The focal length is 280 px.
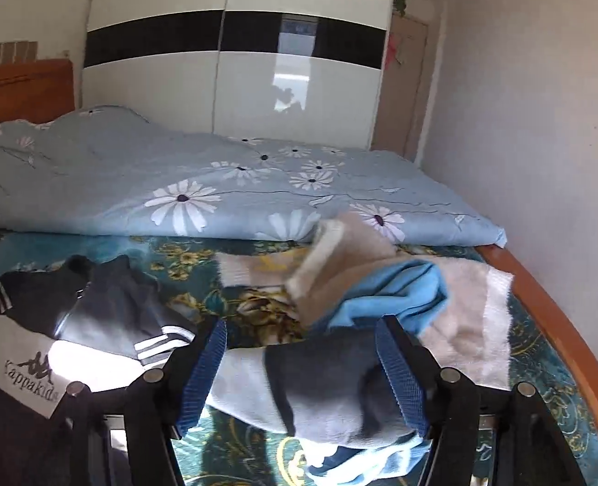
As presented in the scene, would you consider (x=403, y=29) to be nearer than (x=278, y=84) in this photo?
No

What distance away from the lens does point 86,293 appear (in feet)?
1.22

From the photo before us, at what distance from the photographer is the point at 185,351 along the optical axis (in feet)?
0.29

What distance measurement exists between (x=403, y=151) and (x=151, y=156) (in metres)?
3.17

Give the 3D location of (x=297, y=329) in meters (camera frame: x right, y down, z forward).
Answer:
(-0.002, 0.130, 0.414)

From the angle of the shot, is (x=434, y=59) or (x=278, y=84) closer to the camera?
(x=278, y=84)

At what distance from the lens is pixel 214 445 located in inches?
9.37

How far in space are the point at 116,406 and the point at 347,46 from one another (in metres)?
1.93

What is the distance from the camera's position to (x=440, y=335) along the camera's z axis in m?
0.36

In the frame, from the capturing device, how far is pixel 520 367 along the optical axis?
34.1 cm

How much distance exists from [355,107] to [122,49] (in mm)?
1665

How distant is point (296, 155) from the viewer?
119.9cm

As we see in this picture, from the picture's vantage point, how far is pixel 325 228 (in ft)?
1.61

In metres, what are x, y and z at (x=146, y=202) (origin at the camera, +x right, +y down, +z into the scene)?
(-0.366, -0.099, 0.605)

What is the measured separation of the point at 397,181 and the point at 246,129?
1.16m

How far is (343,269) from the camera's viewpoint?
48.6 centimetres

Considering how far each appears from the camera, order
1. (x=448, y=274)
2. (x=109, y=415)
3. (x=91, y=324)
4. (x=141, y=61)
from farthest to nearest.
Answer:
(x=141, y=61) > (x=448, y=274) > (x=91, y=324) > (x=109, y=415)
